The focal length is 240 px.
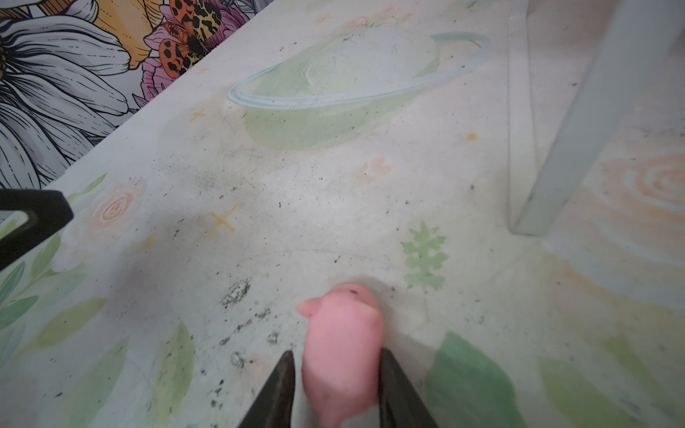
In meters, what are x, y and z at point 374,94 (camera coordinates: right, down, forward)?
(0.032, -0.105, 0.205)

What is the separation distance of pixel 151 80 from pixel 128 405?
474mm

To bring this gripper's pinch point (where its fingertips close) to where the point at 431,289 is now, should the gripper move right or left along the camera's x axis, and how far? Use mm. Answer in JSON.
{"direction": "right", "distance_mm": 45}

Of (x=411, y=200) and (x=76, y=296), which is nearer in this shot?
(x=411, y=200)

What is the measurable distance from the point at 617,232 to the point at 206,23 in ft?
2.01

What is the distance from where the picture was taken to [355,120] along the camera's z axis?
0.19 metres

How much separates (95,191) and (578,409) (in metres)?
0.39

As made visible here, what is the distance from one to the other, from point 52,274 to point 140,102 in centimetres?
32.0

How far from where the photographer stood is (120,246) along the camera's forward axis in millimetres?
195

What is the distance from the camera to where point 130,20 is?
0.37 meters

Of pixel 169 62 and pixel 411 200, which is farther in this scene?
pixel 169 62

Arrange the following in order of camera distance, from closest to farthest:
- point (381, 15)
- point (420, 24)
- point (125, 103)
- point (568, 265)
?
point (568, 265) < point (420, 24) < point (381, 15) < point (125, 103)

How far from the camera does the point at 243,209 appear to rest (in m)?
0.18

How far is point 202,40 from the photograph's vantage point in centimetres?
44.9

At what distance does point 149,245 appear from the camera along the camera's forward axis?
0.19m

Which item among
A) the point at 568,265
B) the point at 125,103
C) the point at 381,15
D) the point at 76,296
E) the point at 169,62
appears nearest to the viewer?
the point at 568,265

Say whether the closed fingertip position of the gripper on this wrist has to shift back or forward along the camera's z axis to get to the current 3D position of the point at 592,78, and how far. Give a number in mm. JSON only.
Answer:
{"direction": "back", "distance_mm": 36}

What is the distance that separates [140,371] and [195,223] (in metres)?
0.09

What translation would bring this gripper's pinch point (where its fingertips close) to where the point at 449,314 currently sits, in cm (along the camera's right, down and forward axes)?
(5.0, -1.5, 0.9)

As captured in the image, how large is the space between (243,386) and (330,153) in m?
0.14

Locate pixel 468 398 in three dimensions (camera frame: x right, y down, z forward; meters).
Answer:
(0.048, 0.059, 0.087)

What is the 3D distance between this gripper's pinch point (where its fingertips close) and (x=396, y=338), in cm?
2.9

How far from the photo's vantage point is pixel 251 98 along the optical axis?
270mm

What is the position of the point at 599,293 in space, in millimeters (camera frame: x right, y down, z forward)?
(101, 24, 92)

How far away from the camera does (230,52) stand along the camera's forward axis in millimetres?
379

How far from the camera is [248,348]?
0.394ft

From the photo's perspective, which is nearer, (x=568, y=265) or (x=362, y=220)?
(x=568, y=265)
